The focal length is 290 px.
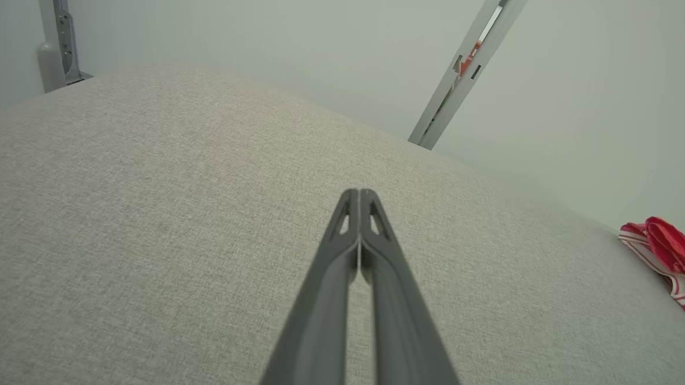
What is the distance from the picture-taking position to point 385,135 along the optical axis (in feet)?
1.535

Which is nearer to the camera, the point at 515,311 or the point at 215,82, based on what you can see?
the point at 515,311

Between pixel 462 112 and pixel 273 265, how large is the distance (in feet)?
2.286

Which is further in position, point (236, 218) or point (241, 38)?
point (241, 38)

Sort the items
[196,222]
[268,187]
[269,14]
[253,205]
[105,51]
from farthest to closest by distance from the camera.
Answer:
1. [105,51]
2. [269,14]
3. [268,187]
4. [253,205]
5. [196,222]

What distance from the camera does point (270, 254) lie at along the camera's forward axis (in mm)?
215

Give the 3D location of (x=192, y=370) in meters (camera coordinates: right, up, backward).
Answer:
(-0.082, -0.097, -0.155)

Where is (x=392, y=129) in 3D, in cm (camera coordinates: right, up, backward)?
(14.1, 17.9, -78.8)

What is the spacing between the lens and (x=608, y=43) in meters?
0.596

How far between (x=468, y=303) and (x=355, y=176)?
168 mm

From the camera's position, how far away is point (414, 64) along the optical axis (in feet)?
2.240

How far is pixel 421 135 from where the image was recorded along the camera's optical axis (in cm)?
79.2

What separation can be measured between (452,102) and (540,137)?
264mm

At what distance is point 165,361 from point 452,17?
2.476 ft

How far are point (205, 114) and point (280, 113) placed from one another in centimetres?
9.8

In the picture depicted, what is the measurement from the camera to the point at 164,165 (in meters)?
0.244

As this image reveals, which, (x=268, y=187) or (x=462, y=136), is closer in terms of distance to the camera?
(x=268, y=187)

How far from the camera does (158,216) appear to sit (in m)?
0.207

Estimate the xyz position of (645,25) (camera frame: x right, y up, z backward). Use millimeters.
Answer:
(671, 370, -562)

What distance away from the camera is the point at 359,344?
0.191 metres

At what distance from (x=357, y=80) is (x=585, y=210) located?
0.816 meters

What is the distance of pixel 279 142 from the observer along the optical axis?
325mm

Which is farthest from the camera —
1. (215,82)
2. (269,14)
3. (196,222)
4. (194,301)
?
(269,14)
